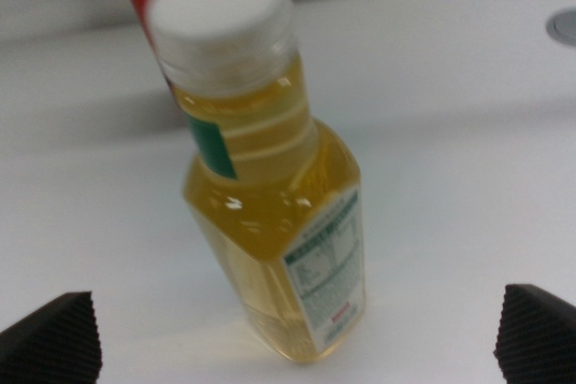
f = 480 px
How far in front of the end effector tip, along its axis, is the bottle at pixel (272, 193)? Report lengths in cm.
4.6 centimetres
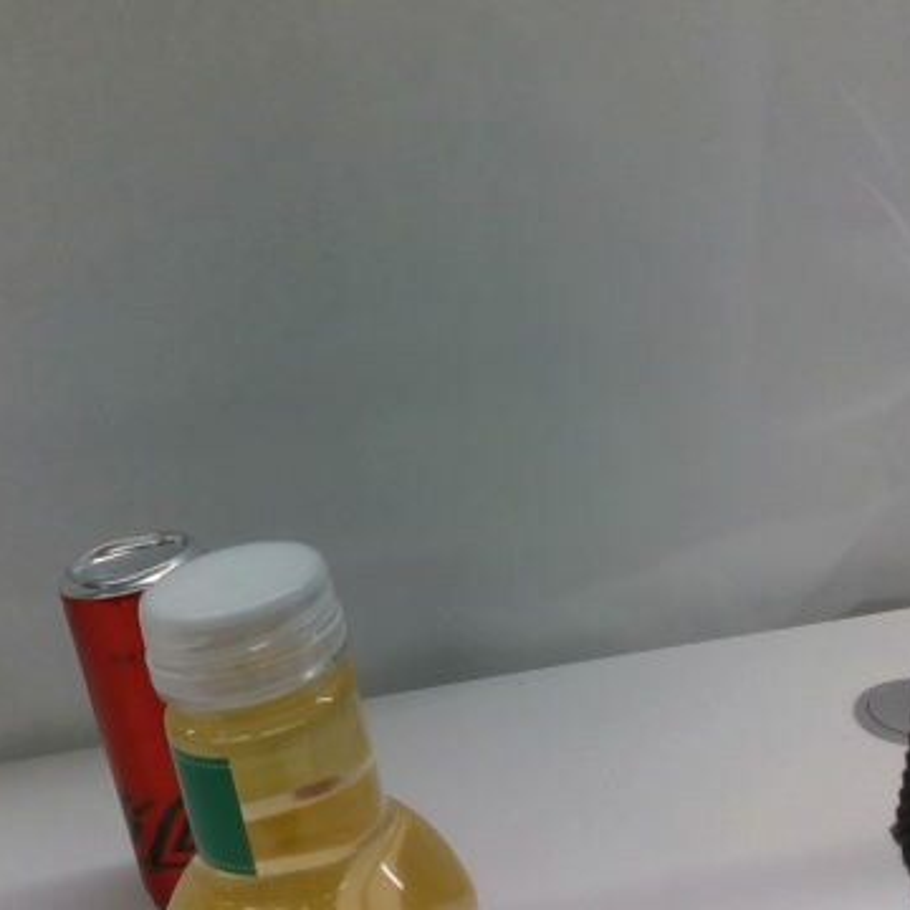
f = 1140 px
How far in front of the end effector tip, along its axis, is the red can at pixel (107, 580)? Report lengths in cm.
28.6 centimetres
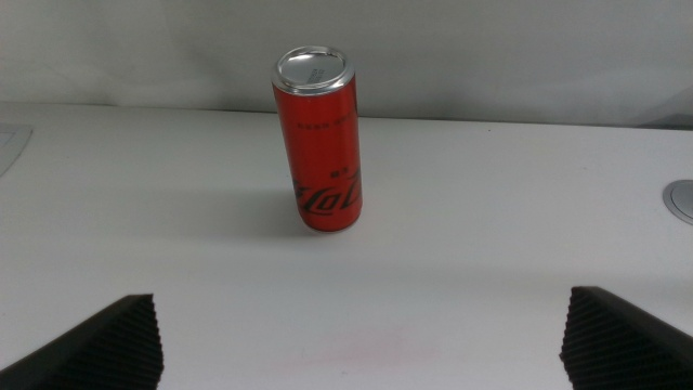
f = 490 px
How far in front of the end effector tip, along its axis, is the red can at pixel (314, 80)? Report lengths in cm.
22.8 centimetres
